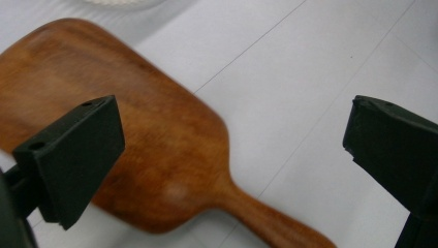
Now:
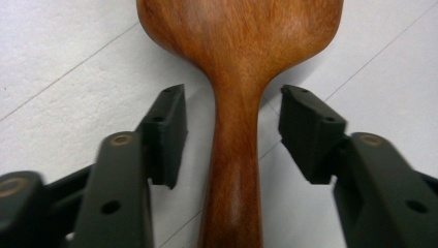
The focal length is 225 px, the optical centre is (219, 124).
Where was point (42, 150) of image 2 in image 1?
out of view
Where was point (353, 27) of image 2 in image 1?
[253, 162]
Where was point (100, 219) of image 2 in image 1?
on the gripper
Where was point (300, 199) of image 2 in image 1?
out of view
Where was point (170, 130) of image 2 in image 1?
on the gripper
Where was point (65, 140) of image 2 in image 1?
out of view
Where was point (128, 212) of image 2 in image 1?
on the gripper
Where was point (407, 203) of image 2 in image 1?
on the gripper
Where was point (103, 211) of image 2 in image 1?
on the gripper
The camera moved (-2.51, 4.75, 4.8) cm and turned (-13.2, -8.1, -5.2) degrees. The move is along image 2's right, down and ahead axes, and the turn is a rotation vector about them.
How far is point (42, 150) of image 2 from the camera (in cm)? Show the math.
Same point in image 1: out of view, so can't triangulate
Depth ≈ 10.6 cm
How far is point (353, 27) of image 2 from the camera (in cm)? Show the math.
Same point in image 1: (253, 162)
Lens distortion: small
Without the rotation = (253, 162) rotated by (13.2, 8.1, 5.2) degrees = (285, 115)
Parallax in y = 115 - 27 = 88 px
Pixels from centre = 115 - 124 = -9 px
Depth = (focal length · move down - pixels from centre · move ahead) / parallax = (225 · 4.75 - (-9) · 4.8) / 88 = (1068.75 - (-43.2)) / 88 = 1111.95 / 88 = 12.6 cm
